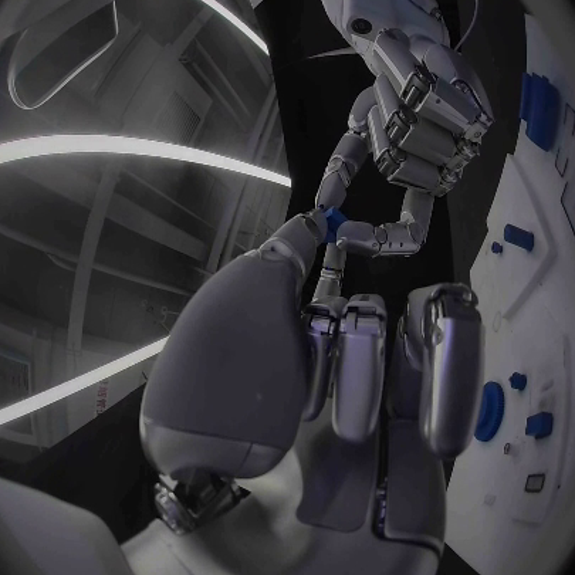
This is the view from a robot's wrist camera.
measured depth of the surface at (152, 247) ... 6.8 feet
the surface at (213, 179) distance from viewpoint ... 7.9 feet
camera depth of the surface at (242, 217) ... 9.4 feet
less depth (the surface at (175, 171) vs the surface at (183, 225)) ... the surface at (175, 171)
straight-line distance the surface at (242, 217) to the surface at (175, 171) ... 3.8 feet
the surface at (161, 112) / the surface at (196, 181) distance ... 2.8 feet
distance from the surface at (152, 247) to the surface at (213, 179) ... 3.7 feet
